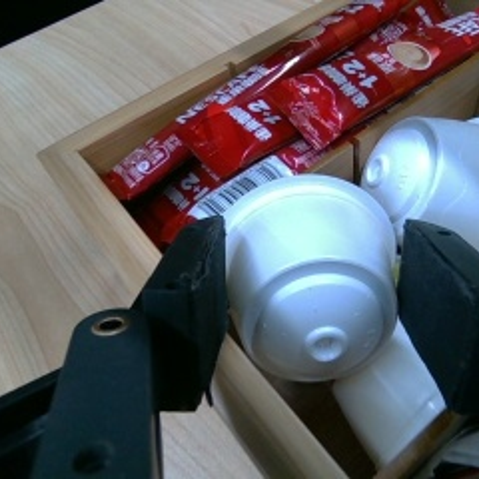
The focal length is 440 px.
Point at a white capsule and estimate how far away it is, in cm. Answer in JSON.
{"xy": [306, 286], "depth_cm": 8.2}
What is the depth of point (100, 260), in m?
0.216
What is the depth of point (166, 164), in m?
0.148
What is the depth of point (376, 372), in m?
0.093
